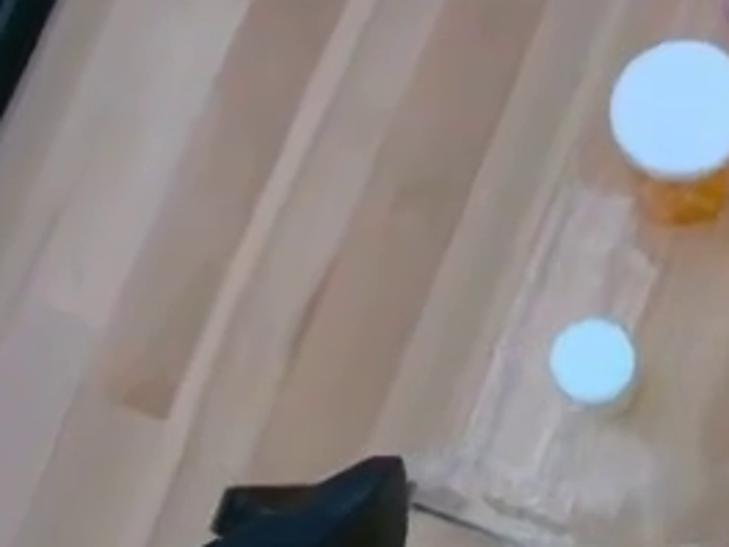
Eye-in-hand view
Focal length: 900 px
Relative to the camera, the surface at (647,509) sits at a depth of 31.0 cm.
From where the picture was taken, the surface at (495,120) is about 41.5 cm away.
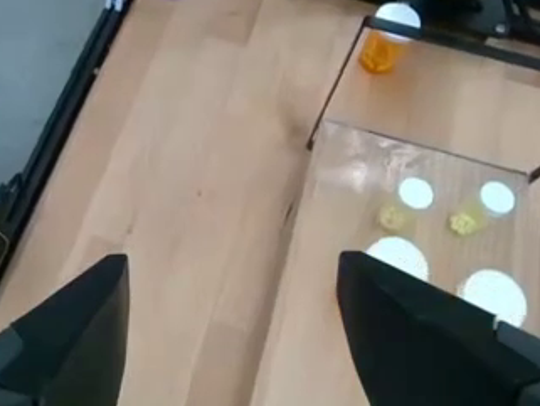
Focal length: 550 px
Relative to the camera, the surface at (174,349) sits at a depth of 47.0 cm.
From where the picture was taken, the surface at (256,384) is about 42.7 cm away.
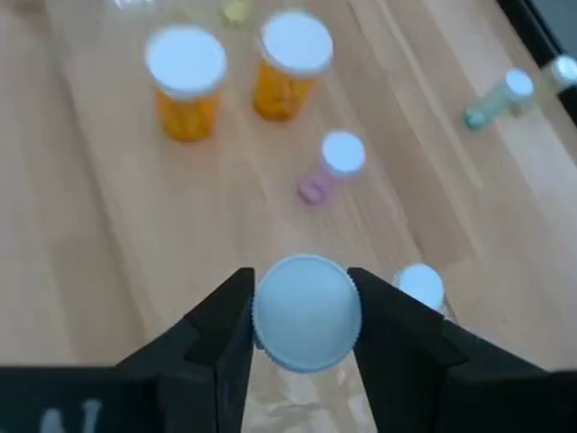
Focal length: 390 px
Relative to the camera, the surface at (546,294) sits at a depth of 35.5 cm.
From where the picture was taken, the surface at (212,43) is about 22.3 cm away.
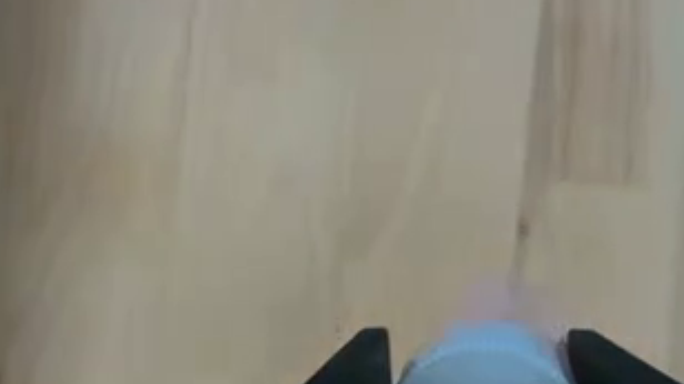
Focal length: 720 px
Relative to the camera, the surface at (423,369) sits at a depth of 9.0 cm.
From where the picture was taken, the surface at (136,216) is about 20.1 cm away.
